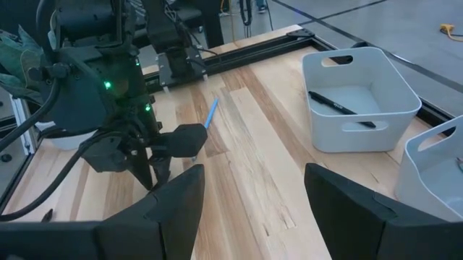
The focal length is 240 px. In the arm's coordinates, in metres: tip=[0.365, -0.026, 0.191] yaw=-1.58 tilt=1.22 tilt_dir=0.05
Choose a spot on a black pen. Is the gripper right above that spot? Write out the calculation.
Black pen: pixel (315, 96)
Where the gripper would land: below the image
Offset right in the image: about 0.125 m
Offset up in the image: about 0.323 m
Image right, in the arm's axes = (cos(yaw), sin(yaw)) = (cos(-1.58), sin(-1.58)) = (-0.009, -1.000)
Image up, in the arm's axes = (-sin(yaw), cos(yaw)) = (1.000, -0.009)
Move = offset right * image right + offset up * image up = 0.125 * (-0.009, -1.000) + 0.323 * (1.000, -0.009) = (0.322, -0.128) m
Target = tip + move = (0.365, -0.026) + (0.322, -0.128) = (0.687, -0.154) m
Distance to move = sqrt(0.322^2 + (-0.128)^2) = 0.347 m
Lined up (within 0.02 m)? 0.347 >= 0.02, so no
